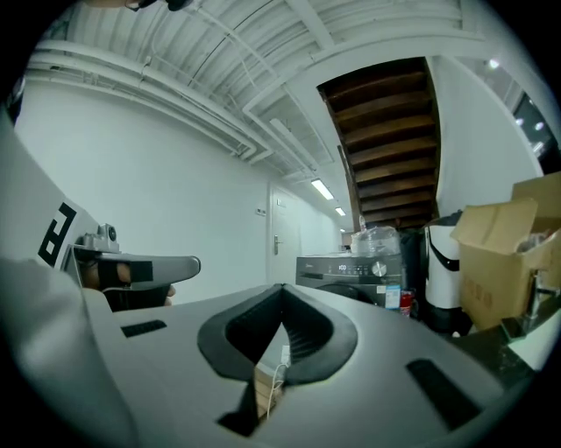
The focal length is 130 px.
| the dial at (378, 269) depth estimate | 49.4 cm |
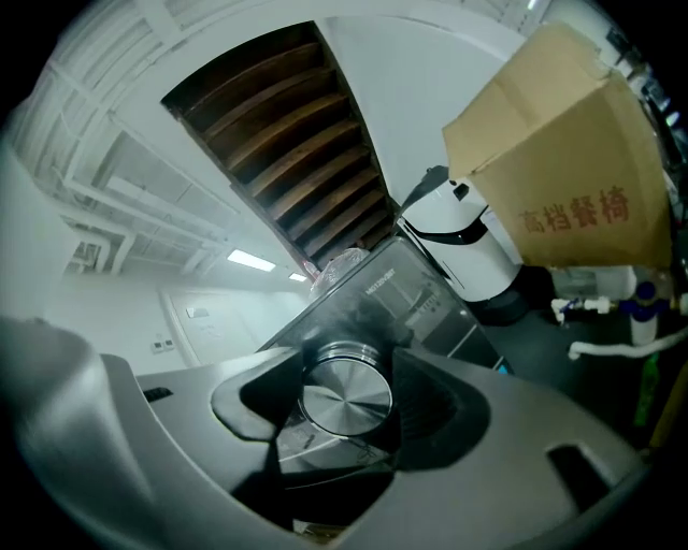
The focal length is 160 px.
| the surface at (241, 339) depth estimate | 171.6 cm |
